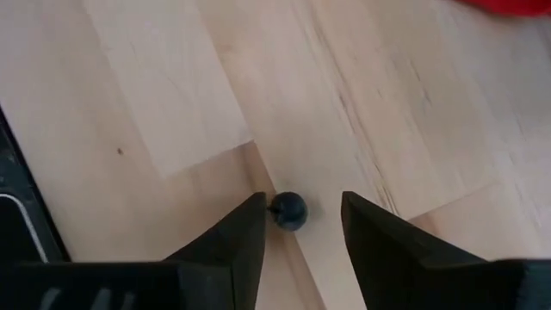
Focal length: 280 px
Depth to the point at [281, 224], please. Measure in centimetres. About 10.9 centimetres.
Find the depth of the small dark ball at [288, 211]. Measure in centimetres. About 10.8 centimetres.
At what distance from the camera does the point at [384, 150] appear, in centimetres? About 11.2 centimetres.
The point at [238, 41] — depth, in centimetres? About 11.3 centimetres.
